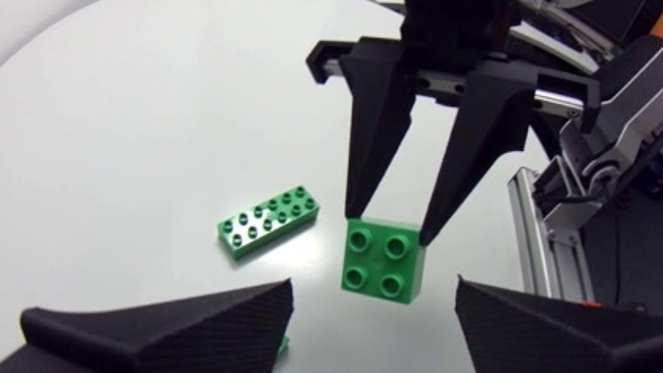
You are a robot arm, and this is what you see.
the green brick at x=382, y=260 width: 3 cm
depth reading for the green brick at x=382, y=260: 14 cm
